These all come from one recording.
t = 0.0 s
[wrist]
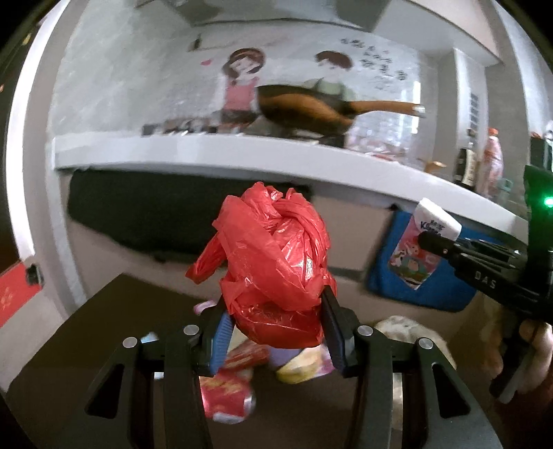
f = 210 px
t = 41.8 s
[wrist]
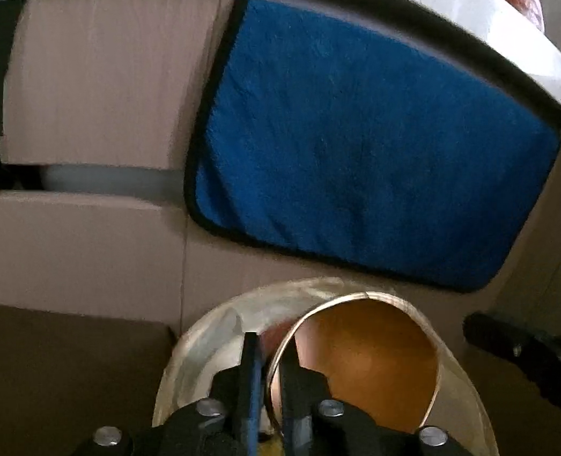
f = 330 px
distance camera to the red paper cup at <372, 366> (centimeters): 14.5
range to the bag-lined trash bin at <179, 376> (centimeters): 20.7
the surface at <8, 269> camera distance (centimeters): 22.0
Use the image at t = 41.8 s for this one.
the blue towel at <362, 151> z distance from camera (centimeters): 23.7
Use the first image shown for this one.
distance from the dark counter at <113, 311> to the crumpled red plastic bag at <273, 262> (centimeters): 45.2
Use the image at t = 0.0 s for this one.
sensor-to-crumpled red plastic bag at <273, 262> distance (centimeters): 9.8
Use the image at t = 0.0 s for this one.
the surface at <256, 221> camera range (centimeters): 11.3
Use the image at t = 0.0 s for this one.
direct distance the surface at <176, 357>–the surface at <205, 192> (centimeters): 33.0
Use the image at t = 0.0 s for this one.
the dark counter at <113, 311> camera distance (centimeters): 33.5
